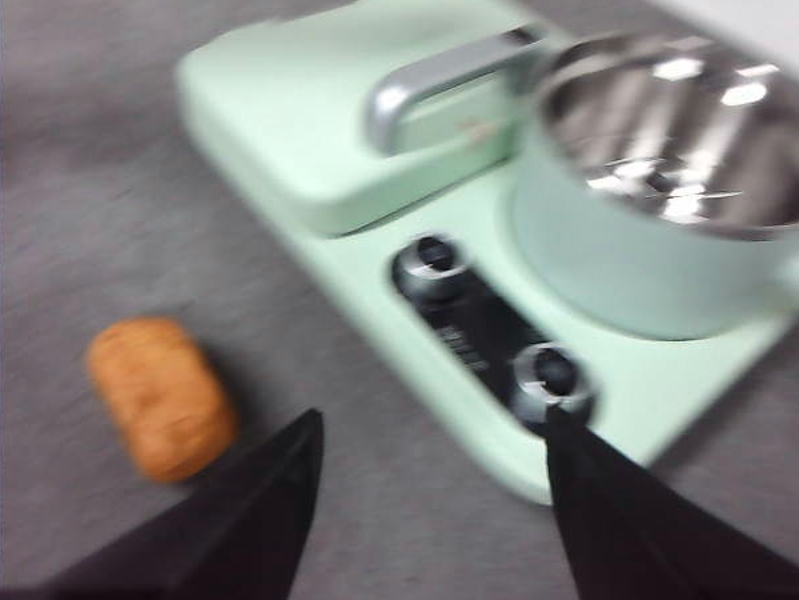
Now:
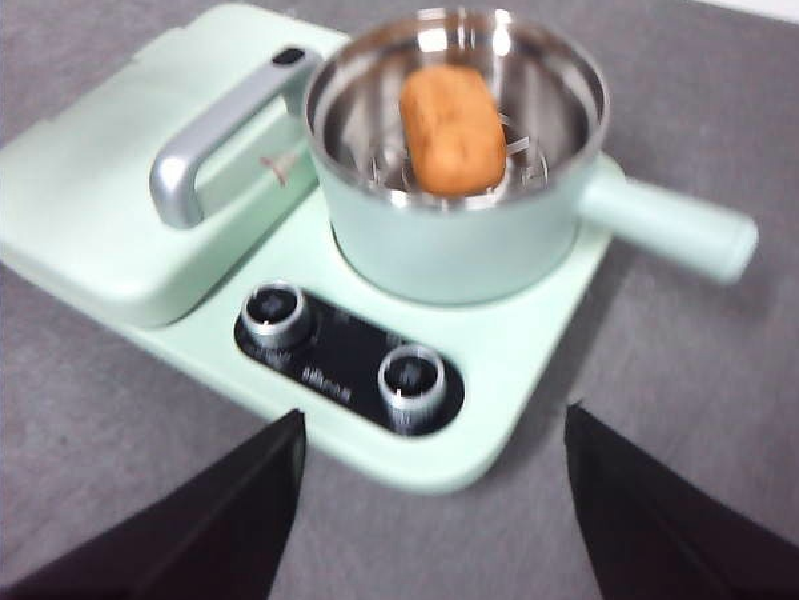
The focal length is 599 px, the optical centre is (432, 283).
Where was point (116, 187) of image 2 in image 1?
[329, 95]
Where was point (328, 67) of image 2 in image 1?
[573, 49]
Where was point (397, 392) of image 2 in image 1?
[540, 383]
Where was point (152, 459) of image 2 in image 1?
[261, 355]
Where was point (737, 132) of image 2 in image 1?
out of view
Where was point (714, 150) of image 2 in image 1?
out of view
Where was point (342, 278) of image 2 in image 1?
[503, 256]
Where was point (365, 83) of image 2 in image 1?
[596, 83]
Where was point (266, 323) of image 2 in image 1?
[428, 267]
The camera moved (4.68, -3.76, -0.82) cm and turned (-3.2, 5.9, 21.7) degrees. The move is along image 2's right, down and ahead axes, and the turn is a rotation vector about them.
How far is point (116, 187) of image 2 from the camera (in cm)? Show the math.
Same point in image 1: (329, 95)
Lens distortion: small
Corrected for the turn = (329, 95) rotated by (3.2, -5.9, -21.7) degrees = (191, 118)
Parallax in x = 191 − 116 = 75 px
Pixels from centre = 191 − 432 = -241 px
Depth = (focal length × move right − pixels from centre × move ahead) / parallax = (599 × 4.68 − (-241) × (-0.82)) / 75 = (2803.32 − 197.62) / 75 = 2605.7 / 75 = 34.7 cm
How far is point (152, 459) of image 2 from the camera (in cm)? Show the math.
Same point in image 1: (261, 355)
Lens distortion: small
Corrected for the turn = (261, 355) rotated by (3.2, -5.9, -21.7) degrees = (229, 395)
Parallax in x = 229 − 152 = 77 px
Pixels from centre = 229 − 432 = -203 px
Depth = (focal length × move right − pixels from centre × move ahead) / parallax = (599 × 4.68 − (-203) × (-0.82)) / 77 = (2803.32 − 166.46) / 77 = 2636.86 / 77 = 34.2 cm
